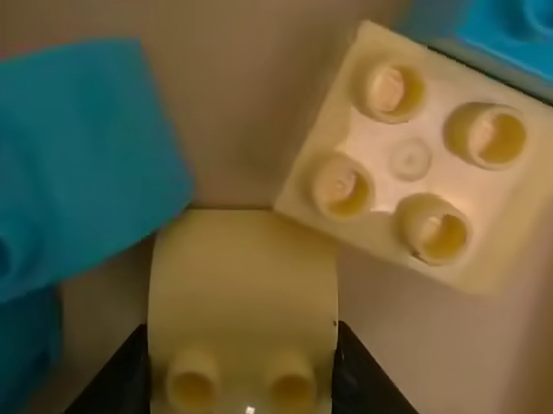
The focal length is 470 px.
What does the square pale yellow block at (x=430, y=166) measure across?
around 1.5 inches
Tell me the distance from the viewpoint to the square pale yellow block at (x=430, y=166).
around 2.8 inches
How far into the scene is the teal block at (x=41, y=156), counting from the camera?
around 2.5 inches
